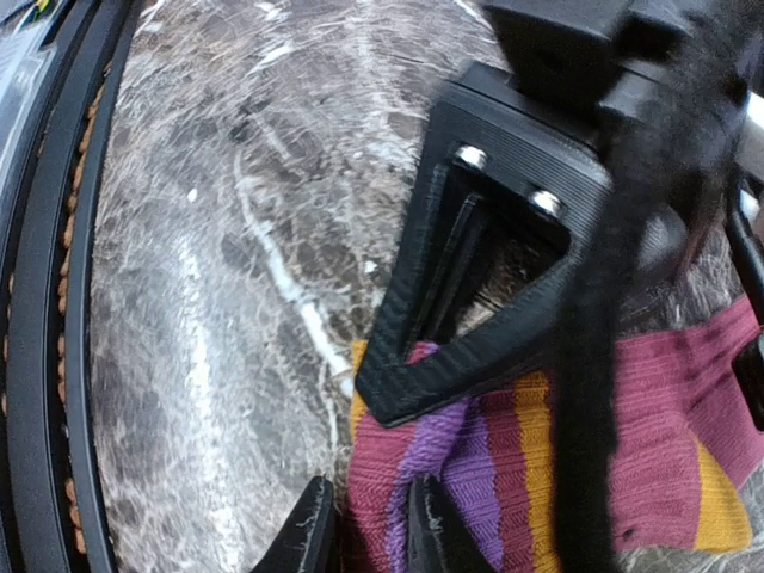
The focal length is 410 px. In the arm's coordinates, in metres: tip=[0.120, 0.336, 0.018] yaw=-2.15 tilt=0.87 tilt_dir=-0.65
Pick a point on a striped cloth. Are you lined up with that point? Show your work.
Striped cloth: at (690, 447)
Going straight down, the gripper lands at: (369, 491)
Error right in the image ≈ 0.104 m
Error up in the image ≈ 0.001 m
Image right, in the arm's axes = (cos(yaw), sin(yaw)) = (cos(-2.15), sin(-2.15)) = (-0.547, -0.837)
Image up, in the arm's axes = (-sin(yaw), cos(yaw)) = (0.837, -0.547)
Move = error right × image right + error up × image up = 0.104 × (-0.547, -0.837) + 0.001 × (0.837, -0.547) = (-0.056, -0.088) m
New position = tip + move = (0.120, 0.336) + (-0.056, -0.088) = (0.064, 0.248) m
Length of the move = √((-0.056)² + (-0.088)²) = 0.104 m
Lined up (within 0.02 m)? 0.104 ≥ 0.02, so no
